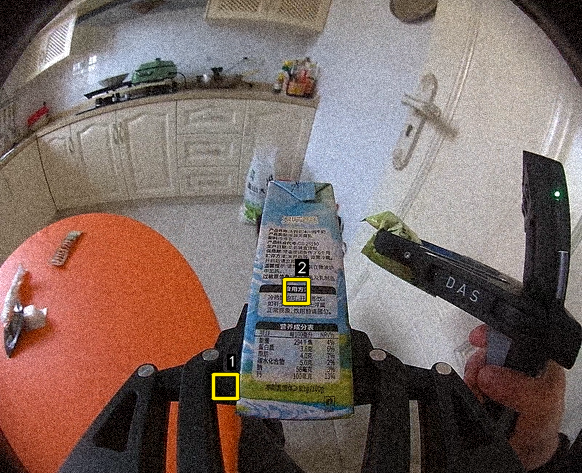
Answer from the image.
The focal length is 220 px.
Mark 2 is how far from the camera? 8.9 cm
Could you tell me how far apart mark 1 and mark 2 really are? 4.4 cm
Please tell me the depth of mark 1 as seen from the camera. 6.7 cm
